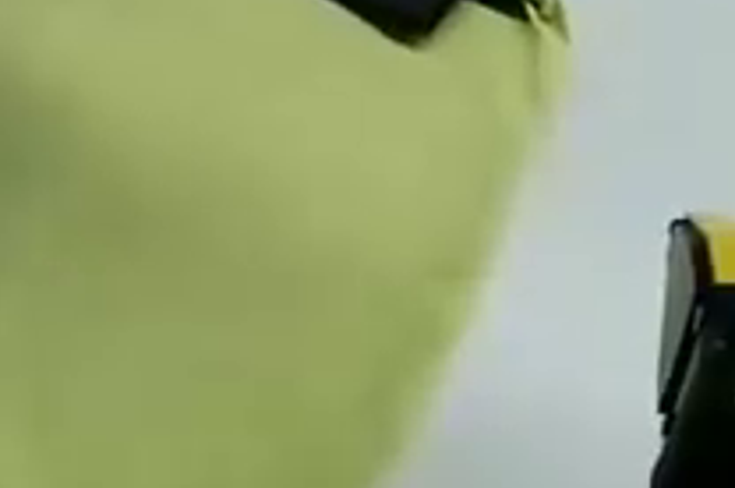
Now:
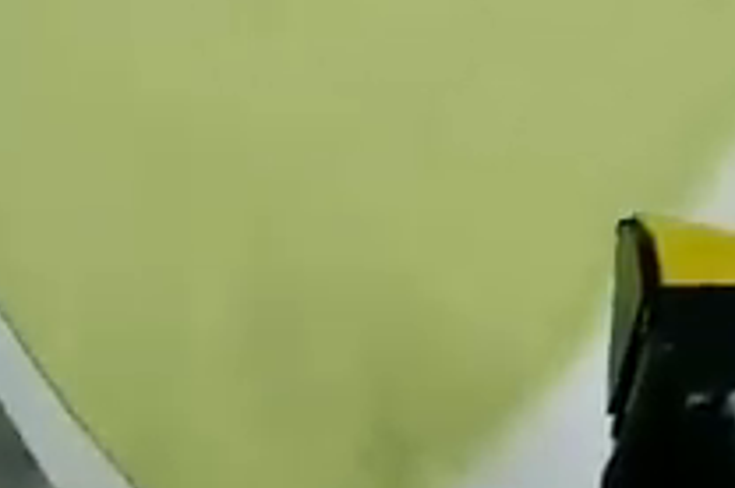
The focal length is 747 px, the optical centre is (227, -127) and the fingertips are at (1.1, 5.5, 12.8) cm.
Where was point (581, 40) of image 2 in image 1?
[320, 144]
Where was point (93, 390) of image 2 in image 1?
out of view
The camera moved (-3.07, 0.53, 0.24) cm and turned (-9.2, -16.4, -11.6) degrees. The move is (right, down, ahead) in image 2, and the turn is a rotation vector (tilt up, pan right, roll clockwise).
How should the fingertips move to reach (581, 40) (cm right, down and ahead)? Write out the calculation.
Same point in image 1: (320, 144)
Lens distortion: too large to triangulate
Depth by eye ≈ 19.4 cm
Right of the camera ≈ 10.2 cm
Down from the camera ≈ 4.8 cm
Offset = (right, down, depth) - fingertips = (10.2, 4.8, 19.4) - (1.1, 5.5, 12.8) = (9.1, -0.7, 6.6) cm
Is that point where the fingertips would close? no
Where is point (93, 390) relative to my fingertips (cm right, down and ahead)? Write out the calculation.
Same point in image 1: out of view, so can't triangulate
Depth by eye ≈ 14.4 cm
Right of the camera ≈ -3.2 cm
Down from the camera ≈ 12.2 cm
Offset = (right, down, depth) - fingertips = (-3.2, 12.2, 14.4) - (1.1, 5.5, 12.8) = (-4.3, 6.7, 1.6) cm
Is that point where the fingertips would close? no
